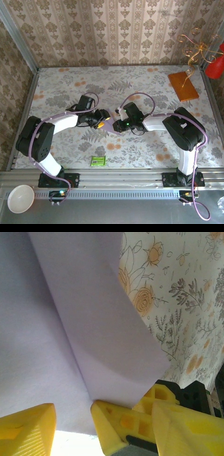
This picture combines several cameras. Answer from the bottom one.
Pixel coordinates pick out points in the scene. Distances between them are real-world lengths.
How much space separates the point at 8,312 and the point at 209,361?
438 mm

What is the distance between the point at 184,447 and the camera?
61 millimetres

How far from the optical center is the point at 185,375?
12.99 inches

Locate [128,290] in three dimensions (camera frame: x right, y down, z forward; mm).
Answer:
(12, -41, 139)

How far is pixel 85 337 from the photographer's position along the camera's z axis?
0.108 meters

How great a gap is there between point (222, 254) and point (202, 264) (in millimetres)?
58

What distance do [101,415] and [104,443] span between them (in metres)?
0.022

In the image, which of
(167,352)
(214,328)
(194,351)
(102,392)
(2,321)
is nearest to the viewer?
(2,321)

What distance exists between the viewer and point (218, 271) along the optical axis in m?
0.260

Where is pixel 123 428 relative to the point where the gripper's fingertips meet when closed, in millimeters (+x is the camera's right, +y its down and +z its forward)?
(12, 23, 32)

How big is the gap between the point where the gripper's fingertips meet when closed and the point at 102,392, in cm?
4.1

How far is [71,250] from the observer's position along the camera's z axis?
3.41 inches

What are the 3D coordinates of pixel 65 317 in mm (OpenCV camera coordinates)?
(-27, -15, 103)

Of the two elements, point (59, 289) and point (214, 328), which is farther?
point (214, 328)

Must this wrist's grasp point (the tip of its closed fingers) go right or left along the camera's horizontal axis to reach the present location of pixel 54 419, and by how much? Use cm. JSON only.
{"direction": "left", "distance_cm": 2.5}

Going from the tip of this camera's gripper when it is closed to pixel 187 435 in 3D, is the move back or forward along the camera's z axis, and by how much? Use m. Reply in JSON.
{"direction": "back", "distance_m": 0.032}

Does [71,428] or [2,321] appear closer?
[2,321]

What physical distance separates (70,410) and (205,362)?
349 mm

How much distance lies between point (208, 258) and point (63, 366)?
214mm

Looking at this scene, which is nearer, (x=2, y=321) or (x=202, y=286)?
(x=2, y=321)

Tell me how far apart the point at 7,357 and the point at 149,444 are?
101mm

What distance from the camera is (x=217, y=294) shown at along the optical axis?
0.293 meters

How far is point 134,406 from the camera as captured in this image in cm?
14.7

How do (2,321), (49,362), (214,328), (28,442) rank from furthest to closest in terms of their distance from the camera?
(214,328), (49,362), (2,321), (28,442)

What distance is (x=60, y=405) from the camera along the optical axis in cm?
13.1

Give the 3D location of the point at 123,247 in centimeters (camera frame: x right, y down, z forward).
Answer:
(0.7, -6.4, 12.0)

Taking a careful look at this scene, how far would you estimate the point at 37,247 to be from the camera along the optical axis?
8.0cm
